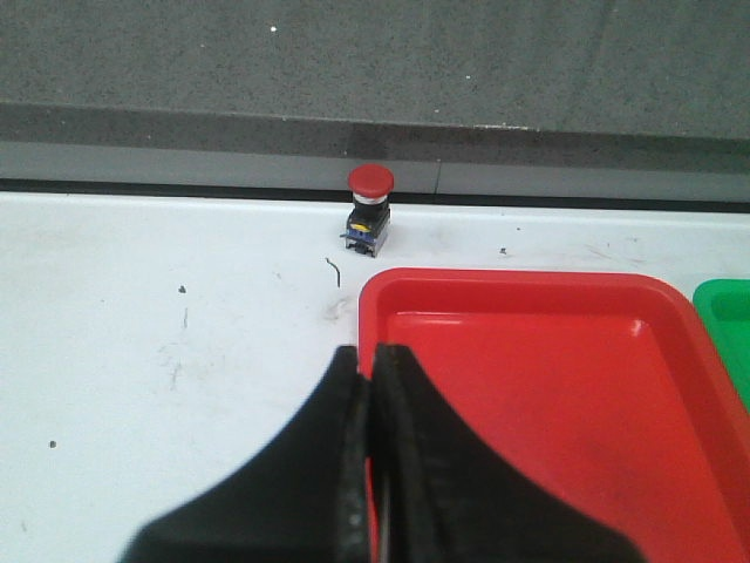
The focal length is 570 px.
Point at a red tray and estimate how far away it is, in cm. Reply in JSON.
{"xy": [590, 375], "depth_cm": 43.8}
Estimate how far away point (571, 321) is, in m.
0.473
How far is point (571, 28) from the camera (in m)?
0.639
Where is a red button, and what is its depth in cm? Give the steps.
Position in the image: (370, 181)
Opposite edges: (348, 181), (393, 181)
Size in pixels = 393 − 348 = 45 px
True size ≈ 3.6 cm
Depth = focal length × true size / size in pixels = 570 × 3.6 / 45 = 45.6 cm
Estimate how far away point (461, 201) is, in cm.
57.2
